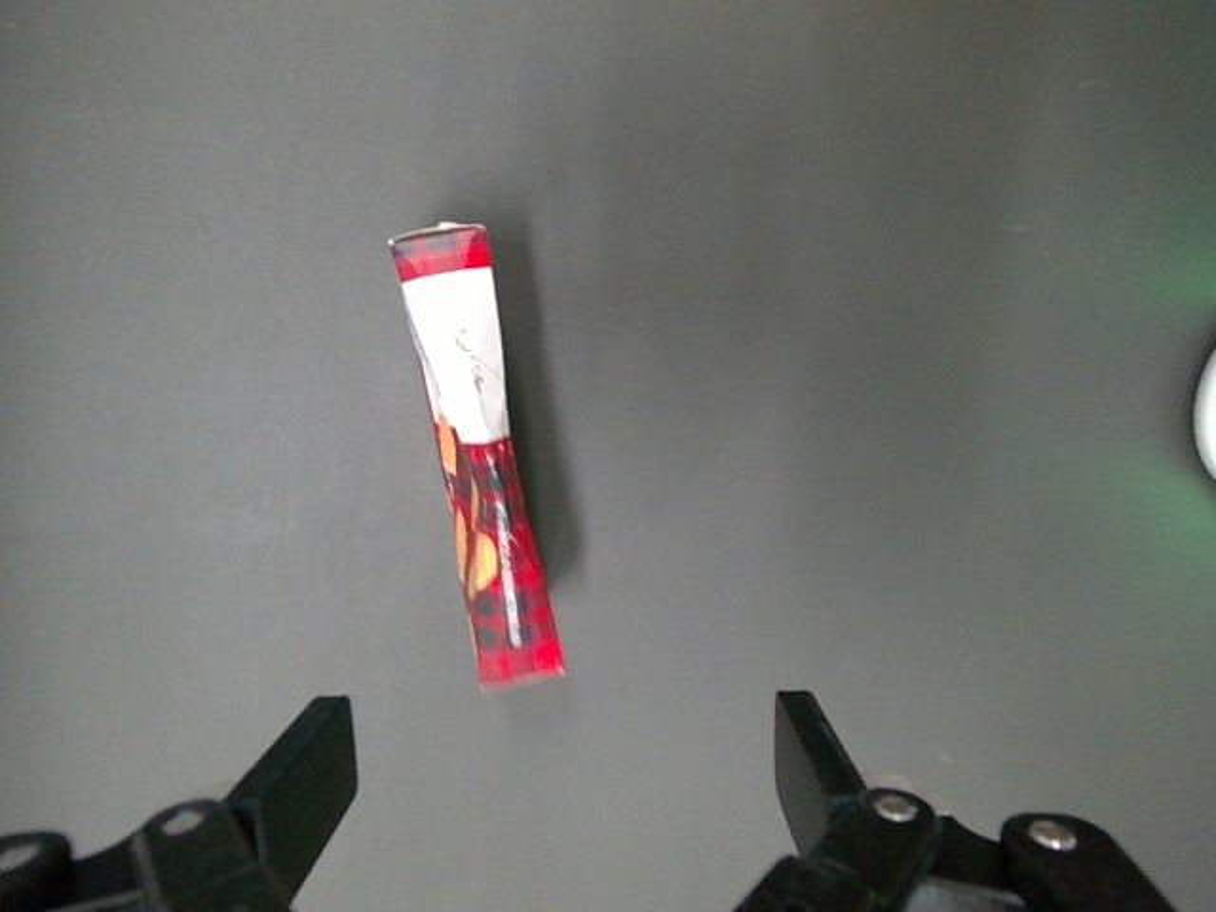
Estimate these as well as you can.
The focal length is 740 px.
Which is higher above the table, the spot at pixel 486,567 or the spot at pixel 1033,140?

The spot at pixel 486,567

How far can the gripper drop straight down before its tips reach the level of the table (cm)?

28 cm

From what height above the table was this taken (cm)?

43 cm

